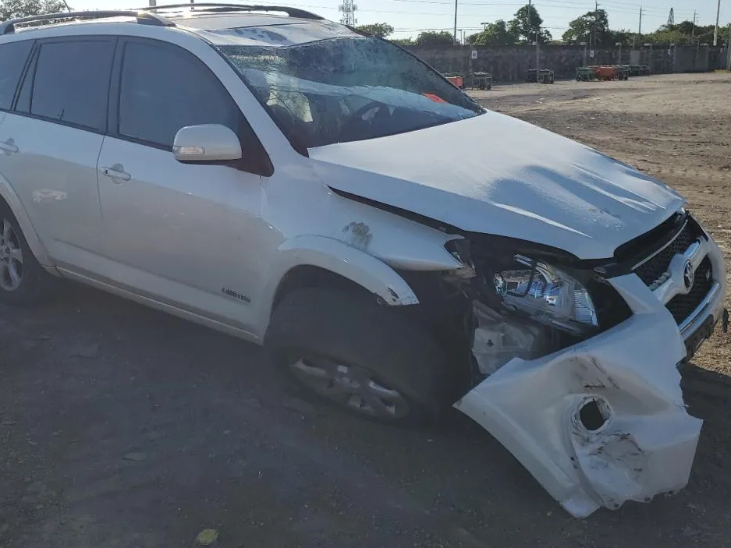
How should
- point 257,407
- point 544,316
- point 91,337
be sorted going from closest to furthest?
point 544,316, point 257,407, point 91,337

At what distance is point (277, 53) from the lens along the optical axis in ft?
13.1

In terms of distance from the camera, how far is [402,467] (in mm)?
3322

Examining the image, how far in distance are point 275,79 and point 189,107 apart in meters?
0.45

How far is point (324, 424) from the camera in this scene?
12.1 ft

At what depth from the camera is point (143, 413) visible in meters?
3.80

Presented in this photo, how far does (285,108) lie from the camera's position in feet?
11.9

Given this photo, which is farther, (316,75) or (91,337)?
(91,337)

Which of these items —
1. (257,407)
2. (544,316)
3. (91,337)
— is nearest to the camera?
(544,316)

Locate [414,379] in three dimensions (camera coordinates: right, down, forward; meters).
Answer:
(0.19, 0.40, 3.11)

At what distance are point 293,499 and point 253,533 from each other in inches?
10.1

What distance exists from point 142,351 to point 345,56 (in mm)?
2001

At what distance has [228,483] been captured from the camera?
10.5ft

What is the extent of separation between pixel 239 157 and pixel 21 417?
1.64 metres

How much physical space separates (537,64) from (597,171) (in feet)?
217

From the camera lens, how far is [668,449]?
2731 millimetres

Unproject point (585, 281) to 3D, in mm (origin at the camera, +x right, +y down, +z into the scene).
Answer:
(821, 25, 3038)

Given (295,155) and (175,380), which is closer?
(295,155)

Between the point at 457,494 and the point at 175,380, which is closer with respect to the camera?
the point at 457,494

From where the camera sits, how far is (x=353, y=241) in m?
3.20

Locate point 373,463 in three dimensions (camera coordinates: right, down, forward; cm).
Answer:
(3, 79, 335)

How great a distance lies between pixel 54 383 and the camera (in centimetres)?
414

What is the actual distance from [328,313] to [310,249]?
274mm
